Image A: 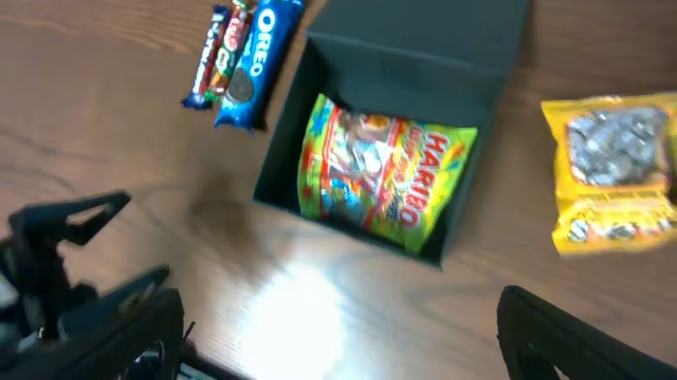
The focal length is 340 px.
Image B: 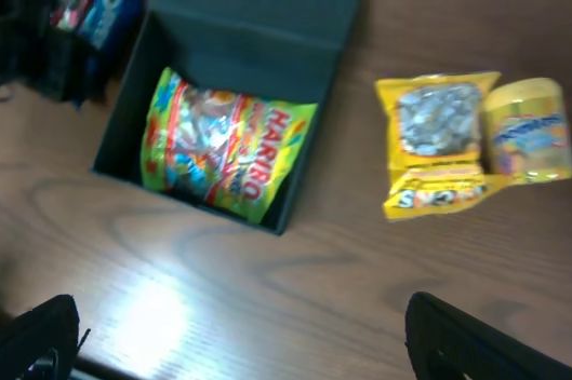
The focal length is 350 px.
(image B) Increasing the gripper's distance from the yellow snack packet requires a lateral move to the left.
